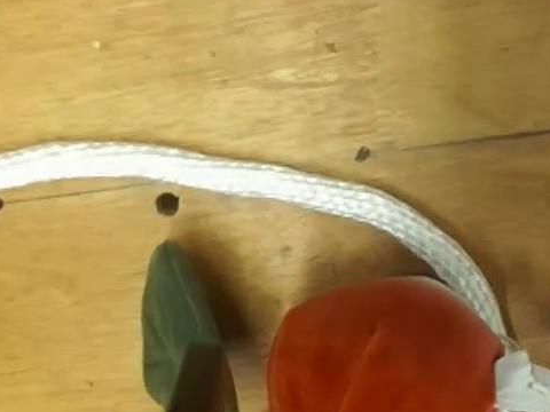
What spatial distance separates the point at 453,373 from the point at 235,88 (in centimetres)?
13.1

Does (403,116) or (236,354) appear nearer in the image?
(403,116)

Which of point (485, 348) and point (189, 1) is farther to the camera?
point (189, 1)

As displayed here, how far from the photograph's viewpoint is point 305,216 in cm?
31.6

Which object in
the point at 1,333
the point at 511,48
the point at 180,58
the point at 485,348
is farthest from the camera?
the point at 1,333

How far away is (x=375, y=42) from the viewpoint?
0.300 m

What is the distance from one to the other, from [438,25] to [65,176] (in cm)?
14.9

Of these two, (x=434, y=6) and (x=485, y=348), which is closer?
(x=485, y=348)

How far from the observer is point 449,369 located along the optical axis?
0.251 m

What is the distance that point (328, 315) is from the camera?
266 millimetres

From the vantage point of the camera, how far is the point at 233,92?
0.312m

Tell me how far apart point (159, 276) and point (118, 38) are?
90 millimetres

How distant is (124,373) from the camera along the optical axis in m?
0.341

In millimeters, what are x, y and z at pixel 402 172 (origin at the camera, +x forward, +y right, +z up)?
(306, 47, 12)

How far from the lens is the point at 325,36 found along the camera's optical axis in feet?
0.992

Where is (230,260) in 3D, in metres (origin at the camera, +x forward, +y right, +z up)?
(0.324, -0.017, -0.021)

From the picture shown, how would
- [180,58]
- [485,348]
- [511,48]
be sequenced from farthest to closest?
[180,58], [511,48], [485,348]

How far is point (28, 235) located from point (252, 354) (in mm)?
101

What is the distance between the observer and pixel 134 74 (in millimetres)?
317

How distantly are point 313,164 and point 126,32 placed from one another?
3.31 inches

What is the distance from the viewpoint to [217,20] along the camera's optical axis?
0.308 metres

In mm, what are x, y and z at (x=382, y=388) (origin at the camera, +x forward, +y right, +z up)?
(248, 32, -55)

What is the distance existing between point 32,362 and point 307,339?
14.1cm
